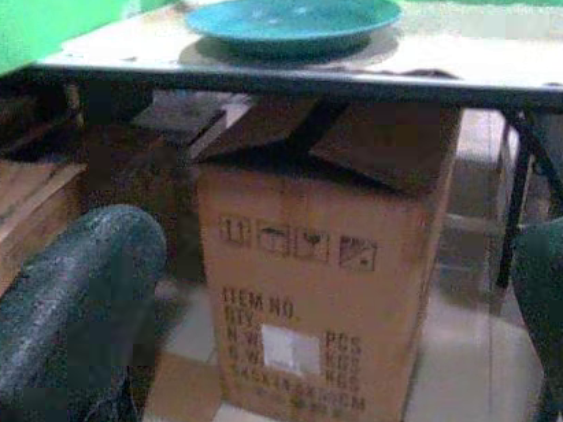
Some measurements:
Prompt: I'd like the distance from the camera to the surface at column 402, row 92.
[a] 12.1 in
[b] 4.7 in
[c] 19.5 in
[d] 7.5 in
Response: [c]

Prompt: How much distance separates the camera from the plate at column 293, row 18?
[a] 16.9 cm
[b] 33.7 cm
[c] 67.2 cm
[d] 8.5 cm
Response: [c]

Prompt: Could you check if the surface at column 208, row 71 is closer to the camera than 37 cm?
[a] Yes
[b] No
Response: [b]

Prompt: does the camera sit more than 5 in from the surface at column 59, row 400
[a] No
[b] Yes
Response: [a]

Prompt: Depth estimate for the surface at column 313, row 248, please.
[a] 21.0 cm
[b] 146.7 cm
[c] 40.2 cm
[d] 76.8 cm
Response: [d]

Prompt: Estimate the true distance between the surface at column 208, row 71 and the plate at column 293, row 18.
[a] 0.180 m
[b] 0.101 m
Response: [a]

